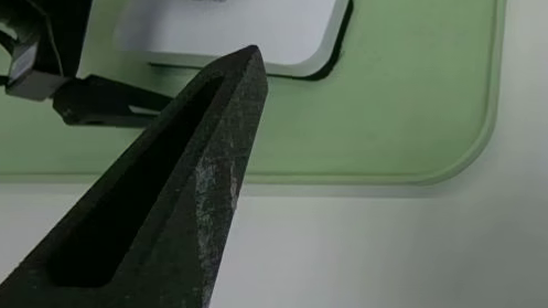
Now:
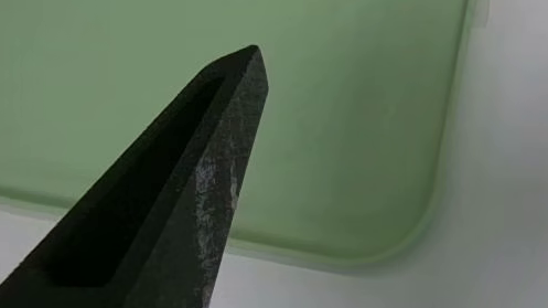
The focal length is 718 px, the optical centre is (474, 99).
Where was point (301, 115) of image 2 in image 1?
[374, 74]
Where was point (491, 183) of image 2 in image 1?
[542, 101]
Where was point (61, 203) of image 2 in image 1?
hidden
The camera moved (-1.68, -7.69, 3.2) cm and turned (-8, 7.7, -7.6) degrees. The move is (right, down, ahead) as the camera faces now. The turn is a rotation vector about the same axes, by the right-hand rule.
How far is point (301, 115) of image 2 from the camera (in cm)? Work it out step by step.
Same point in image 1: (374, 74)
Lens distortion: small
With the camera's turn undone = (374, 74) rotated by (8, -7.7, 7.6) degrees = (282, -50)
Shift in y = -50 - 115 = -165 px
Pixels from centre = -50 - 99 = -149 px
Depth = (focal length * move down - pixels from centre * move ahead) / shift = (718 * (-7.69) - (-149) * 3.2) / (-165) = (-5521.42 - (-476.8)) / (-165) = -5044.62 / (-165) = 30.6 cm
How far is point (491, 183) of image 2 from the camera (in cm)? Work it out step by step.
Same point in image 1: (542, 101)
Lens distortion: small
With the camera's turn undone = (542, 101) rotated by (8, -7.7, 7.6) degrees = (451, 3)
Shift in y = 3 - 183 = -180 px
Pixels from centre = 3 - 99 = -96 px
Depth = (focal length * move down - pixels from centre * move ahead) / shift = (718 * (-7.69) - (-96) * 3.2) / (-180) = (-5521.42 - (-307.2)) / (-180) = -5214.22 / (-180) = 29.0 cm
